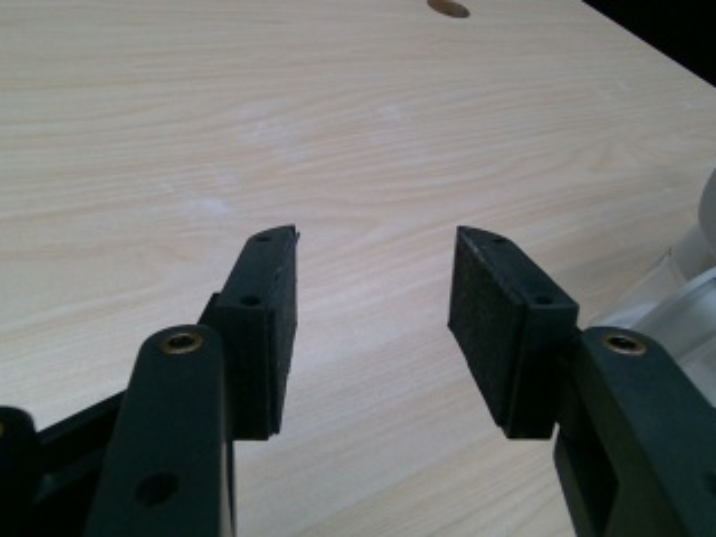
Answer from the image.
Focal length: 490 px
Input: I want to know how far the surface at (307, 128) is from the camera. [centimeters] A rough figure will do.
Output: Depth: 33 cm.
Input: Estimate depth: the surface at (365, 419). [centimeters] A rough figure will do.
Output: 20 cm from the camera.
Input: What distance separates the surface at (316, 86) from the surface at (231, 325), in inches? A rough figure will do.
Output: Estimated: 13 in.
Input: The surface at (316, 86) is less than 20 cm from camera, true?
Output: no
